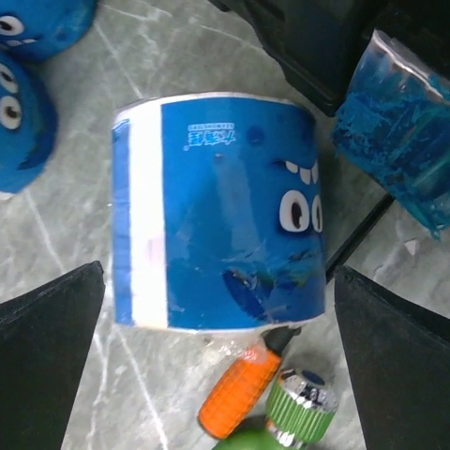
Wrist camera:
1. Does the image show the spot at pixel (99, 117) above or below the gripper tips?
In the image, the spot at pixel (99, 117) is above the gripper tips.
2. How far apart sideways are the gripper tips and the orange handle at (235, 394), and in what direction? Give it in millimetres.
Measured sideways from the fingers, the position of the orange handle at (235, 394) is 9 millimetres to the right.
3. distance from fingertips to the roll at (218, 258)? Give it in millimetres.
The Euclidean distance from the gripper fingertips to the roll at (218, 258) is 21 millimetres.
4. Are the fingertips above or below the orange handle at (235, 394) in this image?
The fingertips appear above the orange handle at (235, 394) in the image.
